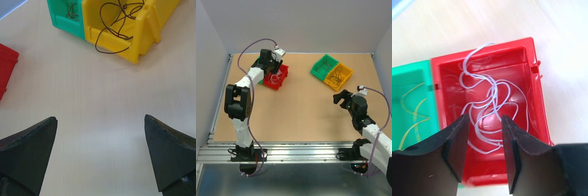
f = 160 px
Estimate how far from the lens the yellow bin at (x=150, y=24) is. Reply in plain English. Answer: It's roughly 0.221 m from the lens.
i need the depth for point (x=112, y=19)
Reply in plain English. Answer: It's about 0.308 m away.
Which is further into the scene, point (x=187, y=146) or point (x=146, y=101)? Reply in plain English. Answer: Point (x=146, y=101) sits farther back.
